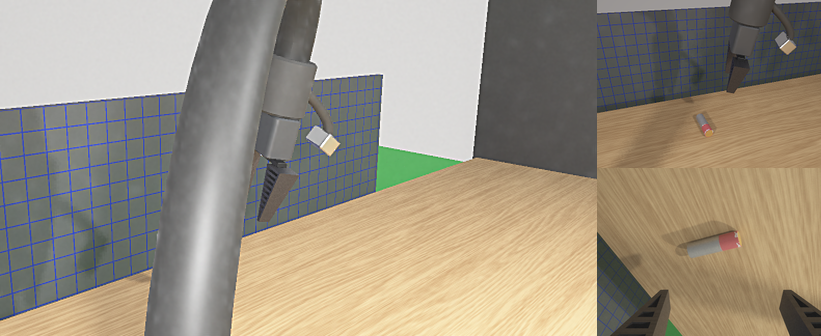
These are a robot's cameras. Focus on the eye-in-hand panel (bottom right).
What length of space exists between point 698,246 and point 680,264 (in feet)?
0.207

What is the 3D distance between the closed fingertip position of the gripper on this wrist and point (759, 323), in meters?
0.287

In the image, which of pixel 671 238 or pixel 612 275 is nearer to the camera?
pixel 671 238

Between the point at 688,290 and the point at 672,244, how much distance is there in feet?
0.333

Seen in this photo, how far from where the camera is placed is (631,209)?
246mm

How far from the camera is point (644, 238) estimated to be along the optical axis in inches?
10.73

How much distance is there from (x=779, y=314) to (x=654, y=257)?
0.241 meters

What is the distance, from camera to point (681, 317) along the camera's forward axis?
0.390m

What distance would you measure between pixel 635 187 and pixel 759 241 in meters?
0.168

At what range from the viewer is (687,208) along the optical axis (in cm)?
23.5

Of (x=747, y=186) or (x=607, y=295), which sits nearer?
(x=747, y=186)

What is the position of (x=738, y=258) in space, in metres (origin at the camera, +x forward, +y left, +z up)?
(0.274, -0.042, -0.009)

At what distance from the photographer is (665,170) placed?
210 millimetres

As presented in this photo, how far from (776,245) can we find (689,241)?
0.386 ft

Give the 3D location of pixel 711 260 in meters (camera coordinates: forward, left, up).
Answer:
(0.282, -0.004, -0.012)

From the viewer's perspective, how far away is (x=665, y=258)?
0.292m

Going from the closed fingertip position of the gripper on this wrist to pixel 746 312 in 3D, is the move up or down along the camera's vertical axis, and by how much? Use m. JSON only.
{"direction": "down", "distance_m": 0.083}

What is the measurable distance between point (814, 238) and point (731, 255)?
10.7 cm

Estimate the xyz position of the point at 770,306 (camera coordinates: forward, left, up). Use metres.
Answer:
(0.331, -0.106, -0.094)

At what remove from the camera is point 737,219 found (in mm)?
235

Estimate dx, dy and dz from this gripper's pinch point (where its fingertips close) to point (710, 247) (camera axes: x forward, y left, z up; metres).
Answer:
(0.127, 0.008, 0.034)

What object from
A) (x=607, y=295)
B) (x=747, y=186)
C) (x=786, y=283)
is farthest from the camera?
(x=607, y=295)

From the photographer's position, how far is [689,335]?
1.420 ft

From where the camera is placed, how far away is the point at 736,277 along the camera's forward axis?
299mm

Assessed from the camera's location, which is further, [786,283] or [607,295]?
[607,295]

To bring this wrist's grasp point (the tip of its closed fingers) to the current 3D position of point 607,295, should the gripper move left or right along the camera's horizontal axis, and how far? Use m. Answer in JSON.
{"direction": "left", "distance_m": 0.374}

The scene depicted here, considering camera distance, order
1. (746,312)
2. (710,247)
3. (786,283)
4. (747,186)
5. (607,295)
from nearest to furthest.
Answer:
(747,186) → (710,247) → (786,283) → (746,312) → (607,295)
